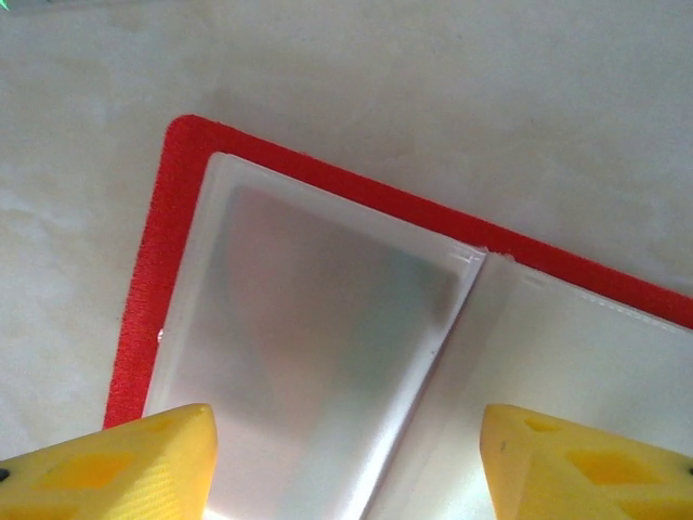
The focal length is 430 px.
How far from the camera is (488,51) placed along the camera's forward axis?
0.089 metres

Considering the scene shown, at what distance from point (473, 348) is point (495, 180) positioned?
37 mm

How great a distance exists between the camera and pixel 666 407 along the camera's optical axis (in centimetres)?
9.2

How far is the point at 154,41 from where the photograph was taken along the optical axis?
10.0cm

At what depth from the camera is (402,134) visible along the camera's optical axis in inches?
3.75

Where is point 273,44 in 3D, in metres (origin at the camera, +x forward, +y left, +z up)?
(0.096, 0.017, 0.050)

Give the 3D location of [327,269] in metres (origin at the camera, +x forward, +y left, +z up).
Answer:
(0.097, 0.004, -0.001)

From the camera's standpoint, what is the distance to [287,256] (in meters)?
0.098

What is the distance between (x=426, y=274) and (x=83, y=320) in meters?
0.097

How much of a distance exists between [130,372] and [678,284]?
139mm

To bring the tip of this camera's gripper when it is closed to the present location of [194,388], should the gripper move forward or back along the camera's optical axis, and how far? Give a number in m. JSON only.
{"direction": "forward", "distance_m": 0.018}

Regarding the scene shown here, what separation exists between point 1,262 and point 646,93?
16.7 cm

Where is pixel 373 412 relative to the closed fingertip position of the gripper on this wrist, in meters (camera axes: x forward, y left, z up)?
(0.007, -0.006, 0.000)

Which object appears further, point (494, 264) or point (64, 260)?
point (64, 260)

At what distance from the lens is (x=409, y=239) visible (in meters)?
0.092

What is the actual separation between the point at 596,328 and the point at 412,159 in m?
0.054

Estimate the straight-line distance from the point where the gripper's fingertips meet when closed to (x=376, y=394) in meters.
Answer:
0.010

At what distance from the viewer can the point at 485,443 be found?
9.1 centimetres

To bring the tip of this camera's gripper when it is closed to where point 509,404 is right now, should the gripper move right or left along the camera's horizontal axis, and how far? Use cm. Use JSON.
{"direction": "right", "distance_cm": 3.3}

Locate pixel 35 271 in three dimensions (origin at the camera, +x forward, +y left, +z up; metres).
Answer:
(0.119, 0.088, -0.002)

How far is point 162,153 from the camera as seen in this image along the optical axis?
0.105 metres

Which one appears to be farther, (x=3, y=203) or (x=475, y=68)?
(x=3, y=203)

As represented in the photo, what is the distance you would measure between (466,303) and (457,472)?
4.3 cm

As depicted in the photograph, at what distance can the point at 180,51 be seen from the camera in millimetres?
99

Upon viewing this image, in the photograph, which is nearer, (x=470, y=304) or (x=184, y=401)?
(x=470, y=304)
